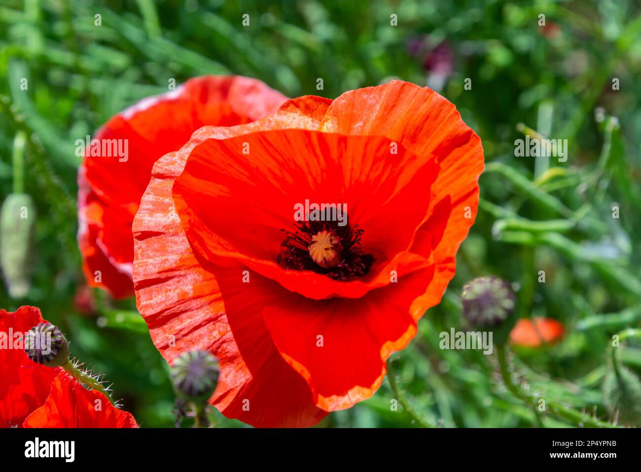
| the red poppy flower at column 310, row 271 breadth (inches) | 3 |
